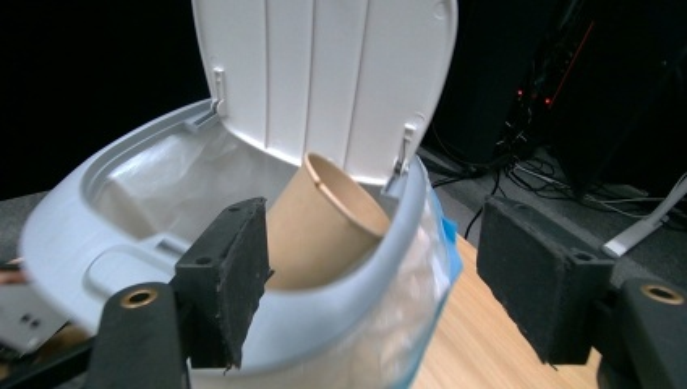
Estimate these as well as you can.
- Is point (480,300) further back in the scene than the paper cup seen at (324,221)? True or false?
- true
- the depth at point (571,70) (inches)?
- 68.7in
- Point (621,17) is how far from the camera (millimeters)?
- 1462mm
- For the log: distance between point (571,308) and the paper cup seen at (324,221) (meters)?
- 0.128m
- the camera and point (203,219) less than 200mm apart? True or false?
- false
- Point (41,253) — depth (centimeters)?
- 15.0cm
